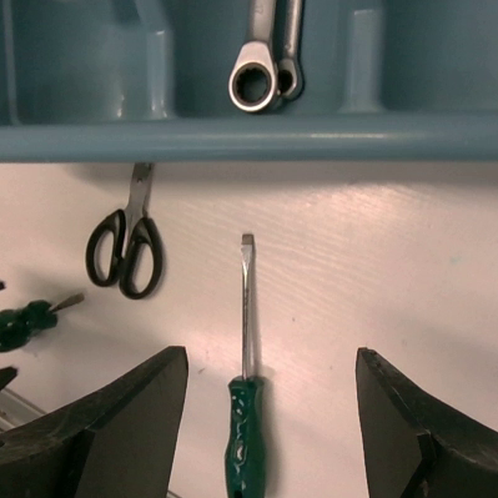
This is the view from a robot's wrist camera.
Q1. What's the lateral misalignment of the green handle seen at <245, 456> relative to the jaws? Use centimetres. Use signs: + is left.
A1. 2.4

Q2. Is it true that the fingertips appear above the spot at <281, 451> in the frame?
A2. yes

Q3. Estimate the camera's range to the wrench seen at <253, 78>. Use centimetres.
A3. 30.2

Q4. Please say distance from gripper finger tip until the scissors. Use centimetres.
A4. 24.8

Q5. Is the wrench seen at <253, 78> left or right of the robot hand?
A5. left

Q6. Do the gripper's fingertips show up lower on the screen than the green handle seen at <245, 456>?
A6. no

